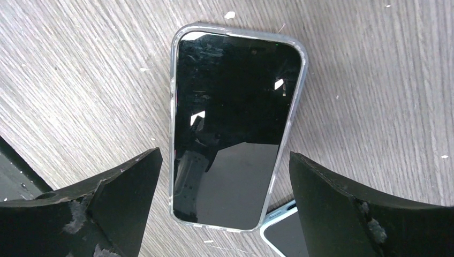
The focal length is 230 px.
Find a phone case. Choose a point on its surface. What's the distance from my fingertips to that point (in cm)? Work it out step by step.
Where the fingertips would meet: pixel (223, 155), depth ≈ 14.9 cm
Phone case: pixel (197, 27), depth ≈ 12.4 cm
Forward = object depth - fingertip depth = 12.4 - 14.9 = -2.5 cm
Right of the fingertips ≈ -1.3 cm
Down from the fingertips ≈ -7.2 cm
Distance = √(forward² + right² + down²) = √((-2.5)² + (-1.3)² + (-7.2)²) = 7.7 cm
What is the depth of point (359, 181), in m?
0.17
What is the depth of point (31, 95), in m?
0.16
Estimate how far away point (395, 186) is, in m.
0.17
